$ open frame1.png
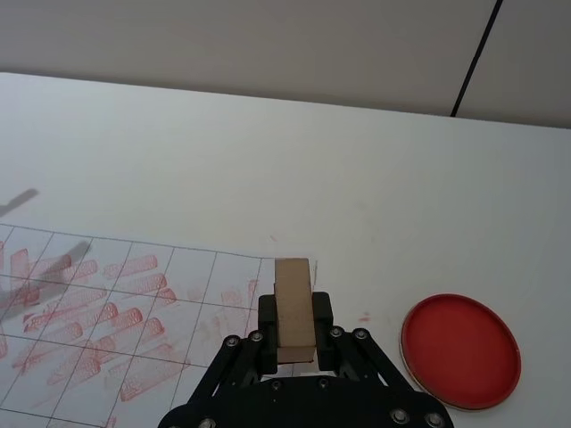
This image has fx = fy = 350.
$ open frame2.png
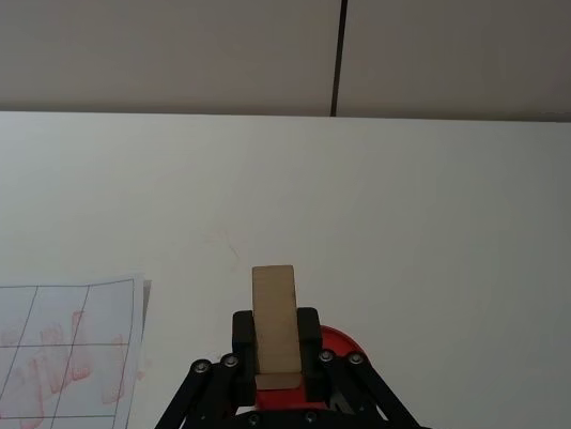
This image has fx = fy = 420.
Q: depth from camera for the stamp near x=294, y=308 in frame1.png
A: 16.3 cm.
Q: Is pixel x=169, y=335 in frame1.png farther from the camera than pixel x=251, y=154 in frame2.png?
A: No.
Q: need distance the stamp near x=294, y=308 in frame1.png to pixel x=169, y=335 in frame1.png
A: 11.1 cm.
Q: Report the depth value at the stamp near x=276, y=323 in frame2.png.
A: 16.3 cm.
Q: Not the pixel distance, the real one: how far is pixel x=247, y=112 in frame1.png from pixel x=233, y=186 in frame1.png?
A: 9.4 cm.
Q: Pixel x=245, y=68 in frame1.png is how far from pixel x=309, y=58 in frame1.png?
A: 7.1 cm.
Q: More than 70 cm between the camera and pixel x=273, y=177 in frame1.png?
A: No.
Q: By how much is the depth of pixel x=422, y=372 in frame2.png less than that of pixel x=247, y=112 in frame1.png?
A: 9.8 cm.
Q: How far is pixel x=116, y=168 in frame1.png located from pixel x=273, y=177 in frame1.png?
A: 13.8 cm.
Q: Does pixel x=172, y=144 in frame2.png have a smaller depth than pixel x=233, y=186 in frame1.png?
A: No.
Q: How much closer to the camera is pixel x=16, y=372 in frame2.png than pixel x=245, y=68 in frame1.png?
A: 13.0 cm.
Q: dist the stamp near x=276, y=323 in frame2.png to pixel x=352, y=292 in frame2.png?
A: 11.9 cm.
